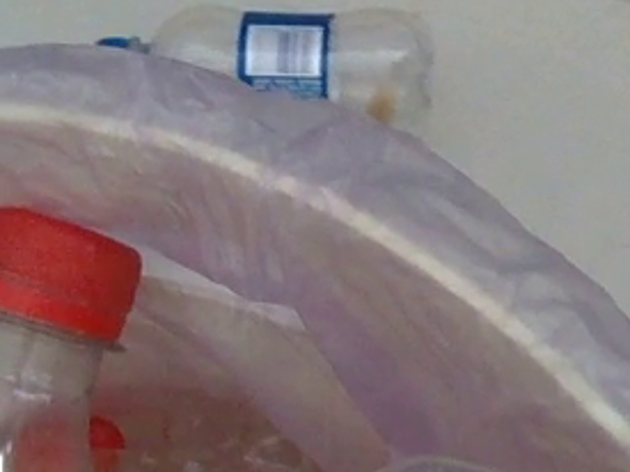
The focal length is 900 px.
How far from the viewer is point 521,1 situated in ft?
1.618

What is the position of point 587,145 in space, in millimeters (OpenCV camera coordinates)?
(138, -45, 456)

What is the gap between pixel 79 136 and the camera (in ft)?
0.434

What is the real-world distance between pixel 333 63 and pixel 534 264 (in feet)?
0.997

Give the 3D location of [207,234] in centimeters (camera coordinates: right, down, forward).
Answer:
(-1.6, 0.0, 14.1)

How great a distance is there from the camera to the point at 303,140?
5.20 inches

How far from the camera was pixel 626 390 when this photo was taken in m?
0.111

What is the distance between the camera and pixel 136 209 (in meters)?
0.145

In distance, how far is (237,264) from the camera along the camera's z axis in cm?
14.4

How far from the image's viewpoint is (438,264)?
11.9cm

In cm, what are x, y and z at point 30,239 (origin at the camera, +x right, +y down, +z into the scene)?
(-4.7, 0.1, 15.2)

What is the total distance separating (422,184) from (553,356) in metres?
0.032

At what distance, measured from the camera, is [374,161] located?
5.17 inches

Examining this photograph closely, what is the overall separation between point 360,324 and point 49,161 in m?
0.053

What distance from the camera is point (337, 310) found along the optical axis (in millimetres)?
136

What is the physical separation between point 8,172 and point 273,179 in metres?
0.045

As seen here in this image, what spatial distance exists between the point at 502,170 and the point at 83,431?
328 mm

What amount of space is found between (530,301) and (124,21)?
1.386 feet
